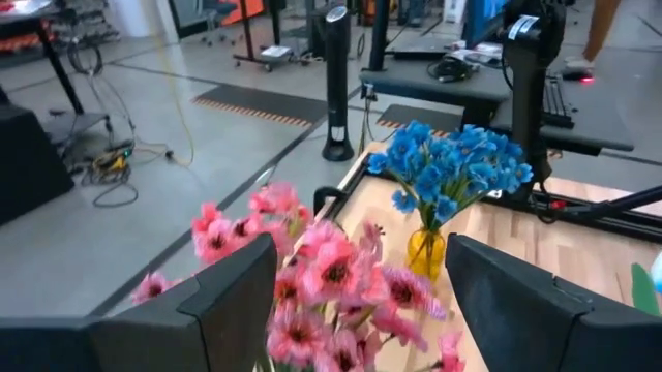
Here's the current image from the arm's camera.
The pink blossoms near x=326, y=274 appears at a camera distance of 6.3 inches.
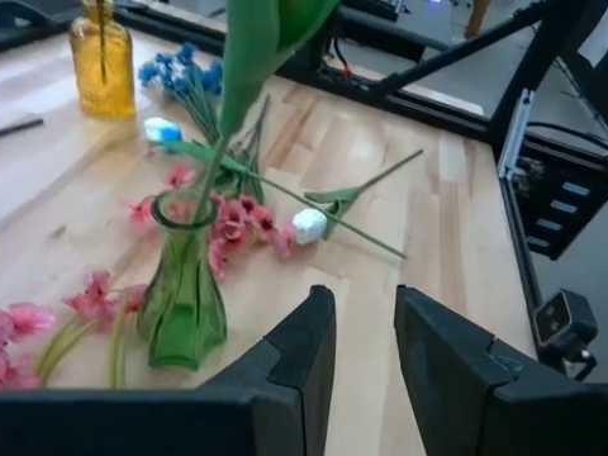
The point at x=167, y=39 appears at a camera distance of 29.4 inches.
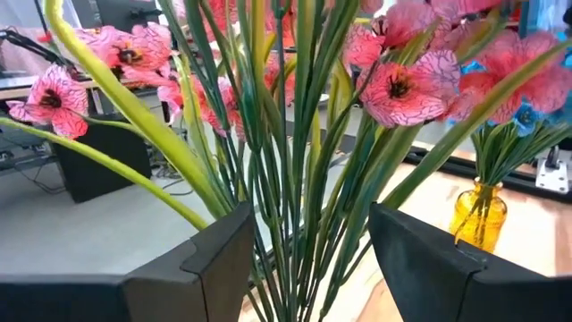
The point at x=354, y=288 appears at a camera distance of 15.4 inches.
